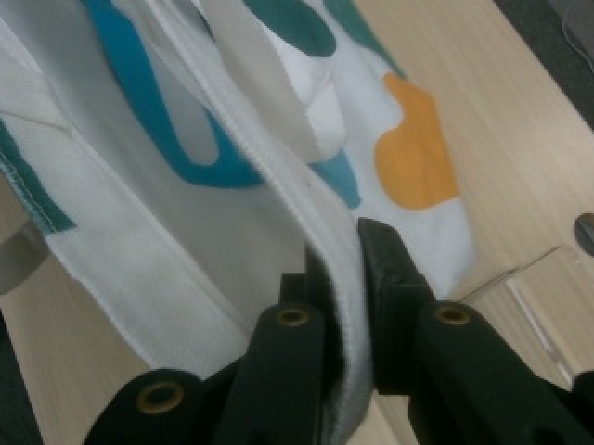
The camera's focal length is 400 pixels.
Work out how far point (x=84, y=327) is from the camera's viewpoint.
Approximately 31.8 centimetres.
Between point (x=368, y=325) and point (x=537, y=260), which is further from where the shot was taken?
Point (x=537, y=260).
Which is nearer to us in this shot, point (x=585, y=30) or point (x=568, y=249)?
Point (x=568, y=249).
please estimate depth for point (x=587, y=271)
Approximately 38.5 centimetres.
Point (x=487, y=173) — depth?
Approximately 40.7 centimetres.
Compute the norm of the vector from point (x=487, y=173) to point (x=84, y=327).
Approximately 39.4 centimetres.
